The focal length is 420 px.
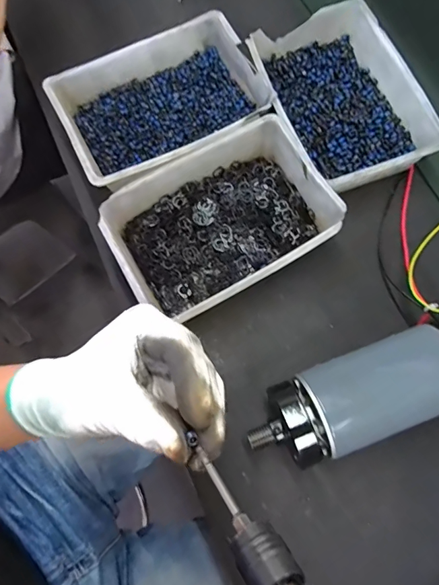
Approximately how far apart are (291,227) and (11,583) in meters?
0.409

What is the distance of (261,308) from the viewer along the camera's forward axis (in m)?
0.406

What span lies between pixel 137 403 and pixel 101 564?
0.352m

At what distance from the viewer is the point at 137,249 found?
41.3 cm

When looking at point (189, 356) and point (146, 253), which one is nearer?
point (189, 356)

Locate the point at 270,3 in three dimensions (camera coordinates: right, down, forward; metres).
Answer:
(0.070, -0.396, 0.573)

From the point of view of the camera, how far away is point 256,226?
414 millimetres

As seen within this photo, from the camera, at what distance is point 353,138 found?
45.5 cm

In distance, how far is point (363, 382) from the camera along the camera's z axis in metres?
0.330

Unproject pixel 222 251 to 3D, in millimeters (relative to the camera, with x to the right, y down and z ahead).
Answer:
(3, -40, 409)

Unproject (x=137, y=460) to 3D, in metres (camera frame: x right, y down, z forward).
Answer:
(-0.107, 0.220, 0.539)

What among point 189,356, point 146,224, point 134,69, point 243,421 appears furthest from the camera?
point 134,69

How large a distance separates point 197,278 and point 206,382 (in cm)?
21.2

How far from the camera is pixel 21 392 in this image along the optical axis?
27.6cm

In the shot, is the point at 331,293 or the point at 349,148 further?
the point at 349,148

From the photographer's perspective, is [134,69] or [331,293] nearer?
[331,293]

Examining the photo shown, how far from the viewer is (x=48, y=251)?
1328 mm

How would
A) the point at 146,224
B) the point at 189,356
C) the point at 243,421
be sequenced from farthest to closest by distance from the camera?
the point at 146,224
the point at 243,421
the point at 189,356

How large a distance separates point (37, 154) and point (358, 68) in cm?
51.7

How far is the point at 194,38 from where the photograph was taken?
46.7 centimetres

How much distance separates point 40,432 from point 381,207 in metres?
0.379

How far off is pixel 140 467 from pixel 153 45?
0.515 metres

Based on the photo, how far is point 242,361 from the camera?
392mm
